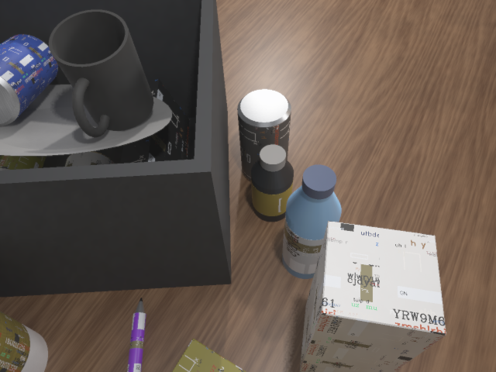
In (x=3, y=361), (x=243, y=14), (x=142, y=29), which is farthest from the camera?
(x=243, y=14)

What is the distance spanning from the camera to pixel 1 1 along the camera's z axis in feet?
1.517

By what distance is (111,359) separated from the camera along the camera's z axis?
418mm

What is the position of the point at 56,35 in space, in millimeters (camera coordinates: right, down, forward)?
(-186, -147, 374)

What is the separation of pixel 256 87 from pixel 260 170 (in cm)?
26.9

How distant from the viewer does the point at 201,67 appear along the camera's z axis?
358 mm

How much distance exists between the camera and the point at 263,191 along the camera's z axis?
45.9 centimetres

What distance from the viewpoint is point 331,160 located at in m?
0.570

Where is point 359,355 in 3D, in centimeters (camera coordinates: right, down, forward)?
(9.1, 13.7, 31.1)

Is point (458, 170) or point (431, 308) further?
point (458, 170)

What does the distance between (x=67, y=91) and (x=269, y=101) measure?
281 millimetres

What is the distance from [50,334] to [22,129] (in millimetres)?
233

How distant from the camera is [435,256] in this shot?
269 millimetres

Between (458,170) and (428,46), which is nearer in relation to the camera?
(458,170)

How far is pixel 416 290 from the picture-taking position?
25.5cm

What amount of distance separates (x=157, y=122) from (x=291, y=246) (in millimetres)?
208

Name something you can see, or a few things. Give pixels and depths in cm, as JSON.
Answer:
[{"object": "box", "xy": [372, 301], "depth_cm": 25.2}, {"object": "mug", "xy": [106, 79], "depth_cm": 37.0}]

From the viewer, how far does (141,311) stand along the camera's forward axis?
0.435m
